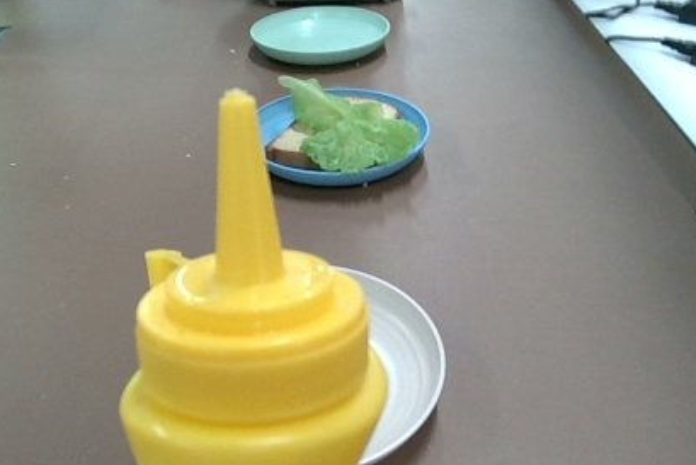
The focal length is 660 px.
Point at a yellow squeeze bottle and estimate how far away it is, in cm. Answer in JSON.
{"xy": [252, 390], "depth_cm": 9.3}
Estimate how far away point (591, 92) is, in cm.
81.0
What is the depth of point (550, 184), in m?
0.65
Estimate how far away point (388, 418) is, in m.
0.42
